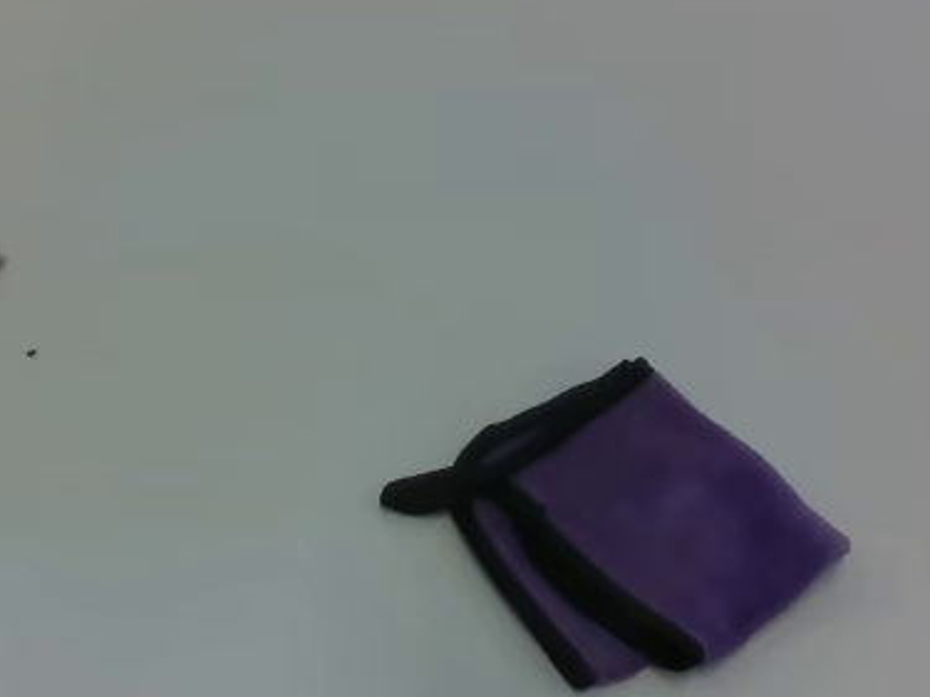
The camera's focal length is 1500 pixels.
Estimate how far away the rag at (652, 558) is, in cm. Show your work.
Real size ≈ 11.8 cm
Edge pixels: (508, 420), (740, 643)
Apparent size = sqrt((740 - 508)^2 + (643 - 420)^2) = 322 px
Depth = focal length * real size / apparent size = 1500 * 11.8 / 322 = 55.0 cm
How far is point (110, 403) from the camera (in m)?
0.59
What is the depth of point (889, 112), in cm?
68.3
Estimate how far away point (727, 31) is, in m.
0.71
